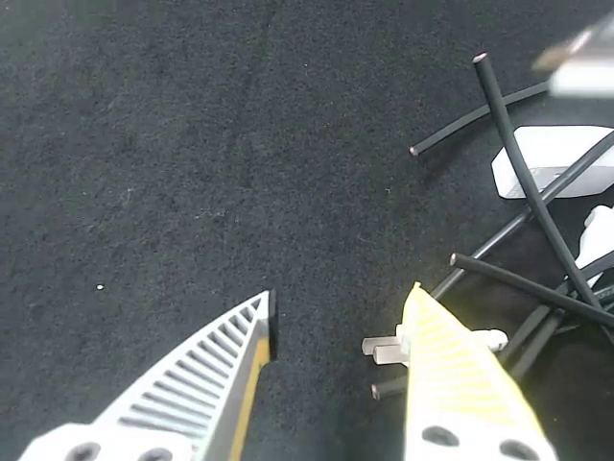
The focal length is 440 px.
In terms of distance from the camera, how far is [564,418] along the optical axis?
15.9 cm

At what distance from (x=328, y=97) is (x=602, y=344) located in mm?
163

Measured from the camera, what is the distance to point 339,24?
25.2 centimetres

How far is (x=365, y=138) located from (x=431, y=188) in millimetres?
41

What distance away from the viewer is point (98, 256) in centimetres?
19.1

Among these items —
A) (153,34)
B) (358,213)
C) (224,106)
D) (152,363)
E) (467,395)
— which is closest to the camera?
(467,395)

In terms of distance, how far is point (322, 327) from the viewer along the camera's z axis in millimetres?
175

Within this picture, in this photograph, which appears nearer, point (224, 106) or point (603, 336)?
point (603, 336)

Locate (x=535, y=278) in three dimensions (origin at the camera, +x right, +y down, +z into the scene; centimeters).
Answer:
(9.9, 2.2, 18.2)

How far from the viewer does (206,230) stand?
19.5cm

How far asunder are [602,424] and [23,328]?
0.740ft

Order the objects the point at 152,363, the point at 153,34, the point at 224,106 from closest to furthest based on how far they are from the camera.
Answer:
the point at 152,363, the point at 224,106, the point at 153,34

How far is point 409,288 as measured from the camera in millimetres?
182

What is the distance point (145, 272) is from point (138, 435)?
13.0 centimetres

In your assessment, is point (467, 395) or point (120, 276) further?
point (120, 276)

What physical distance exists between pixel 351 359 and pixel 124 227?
11.5 centimetres

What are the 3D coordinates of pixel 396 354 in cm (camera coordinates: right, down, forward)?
(3.5, 4.6, 15.5)

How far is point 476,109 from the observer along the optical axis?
22.1cm

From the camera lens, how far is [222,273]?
0.187m

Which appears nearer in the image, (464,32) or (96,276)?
(96,276)

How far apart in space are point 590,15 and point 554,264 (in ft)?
0.541

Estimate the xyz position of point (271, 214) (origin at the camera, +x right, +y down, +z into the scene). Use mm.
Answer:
(-11, -5, 198)

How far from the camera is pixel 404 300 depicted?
17.9 cm
